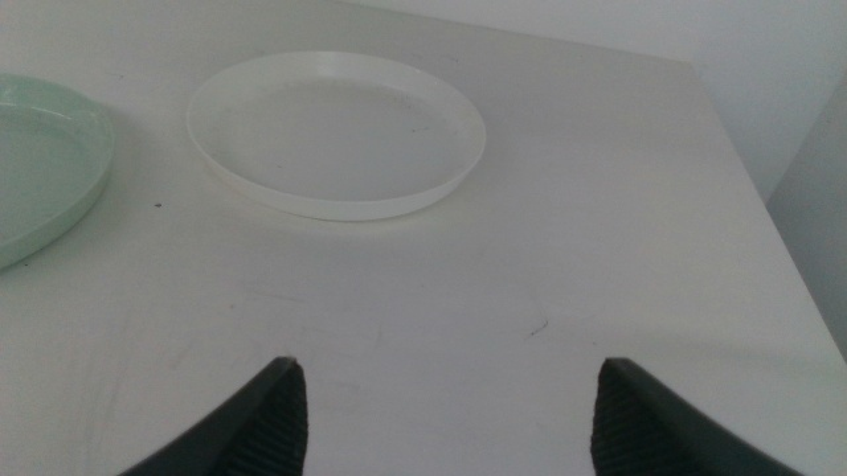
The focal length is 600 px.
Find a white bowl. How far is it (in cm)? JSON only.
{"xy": [336, 126], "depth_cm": 41.3}
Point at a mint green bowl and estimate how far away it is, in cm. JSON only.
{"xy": [32, 158], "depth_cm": 34.4}
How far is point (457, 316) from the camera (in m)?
0.301
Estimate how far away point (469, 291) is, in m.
0.315
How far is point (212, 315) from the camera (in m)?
0.281
